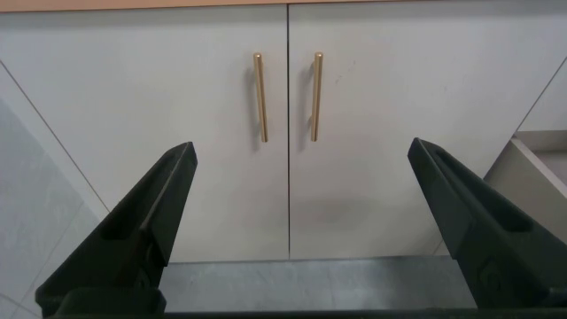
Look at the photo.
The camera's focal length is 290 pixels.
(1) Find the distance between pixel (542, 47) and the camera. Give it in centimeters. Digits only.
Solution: 35.0
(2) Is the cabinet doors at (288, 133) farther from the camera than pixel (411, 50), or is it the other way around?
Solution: cabinet doors at (288, 133)
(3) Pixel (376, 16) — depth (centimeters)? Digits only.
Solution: 32.0
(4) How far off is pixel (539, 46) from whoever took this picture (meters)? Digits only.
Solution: 0.349
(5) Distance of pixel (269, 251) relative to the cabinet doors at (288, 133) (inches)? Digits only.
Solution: 13.6
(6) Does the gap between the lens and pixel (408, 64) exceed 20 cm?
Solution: Yes.
